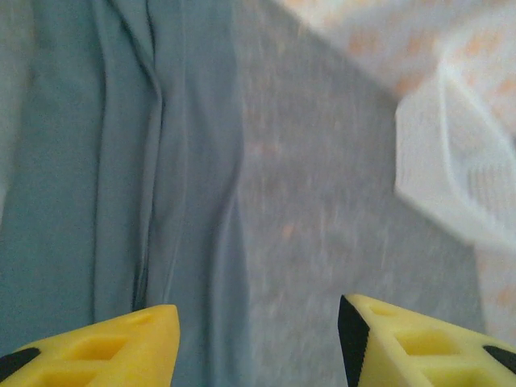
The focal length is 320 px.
> Along the gripper's pointing direction, would the grey fabric seen at (122, 218) lie beyond a 30 centimetres advance?
Nope.
